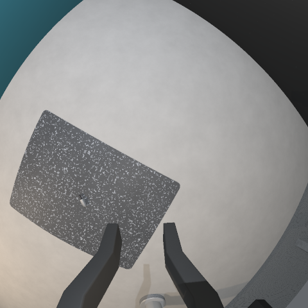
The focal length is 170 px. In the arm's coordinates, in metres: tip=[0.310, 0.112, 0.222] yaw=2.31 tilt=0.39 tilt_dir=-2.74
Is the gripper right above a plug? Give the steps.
Plug: pixel (82, 201)
Going straight down, the gripper lands at: (132, 175)
Offset right in the picture ≈ -0.127 m
Offset up in the picture ≈ -0.059 m
Picture right, in the arm's axes = (cos(yaw), sin(yaw)) = (cos(2.31), sin(2.31)) = (-0.674, 0.739)
Picture up, in the arm's axes = (-sin(yaw), cos(yaw)) = (-0.739, -0.674)
Move = offset right × picture right + offset up × picture up = -0.127 × (-0.674, 0.739) + (-0.059) × (-0.739, -0.674) = (0.129, -0.054) m
New position = tip + move = (0.310, 0.112) + (0.129, -0.054) = (0.439, 0.058) m
Length of the move = √(0.129² + (-0.054)²) = 0.140 m
Lined up (within 0.02 m)? 0.140 ≥ 0.02, so no
